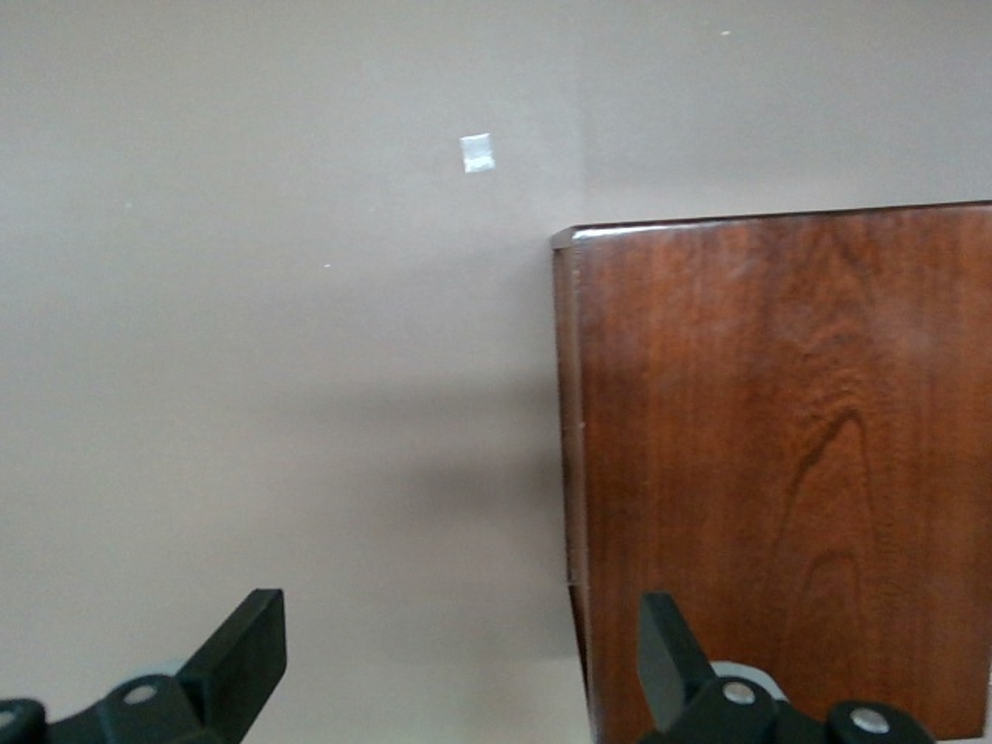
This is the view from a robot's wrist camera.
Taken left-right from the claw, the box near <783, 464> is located 17.7 centimeters to the right.
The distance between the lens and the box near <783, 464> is 35.3 centimeters.
